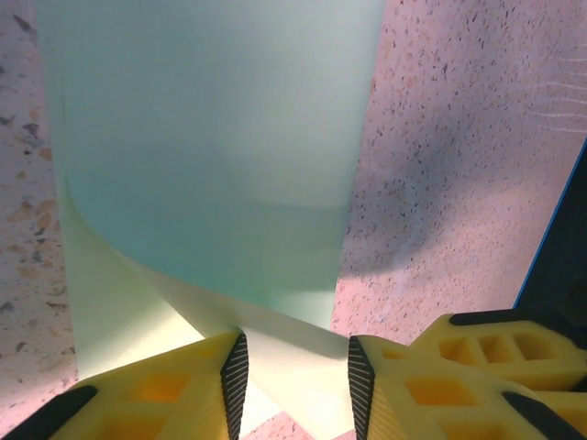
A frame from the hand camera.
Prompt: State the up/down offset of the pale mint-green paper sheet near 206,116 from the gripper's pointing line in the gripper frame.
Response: 2.2 inches up.

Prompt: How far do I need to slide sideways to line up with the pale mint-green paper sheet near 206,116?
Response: 0.9 inches left.

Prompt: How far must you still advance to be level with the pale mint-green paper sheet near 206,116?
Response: Approx. 0.9 inches.

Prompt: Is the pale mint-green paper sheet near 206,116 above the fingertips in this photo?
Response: Yes.

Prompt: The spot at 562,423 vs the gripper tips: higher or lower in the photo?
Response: Lower.

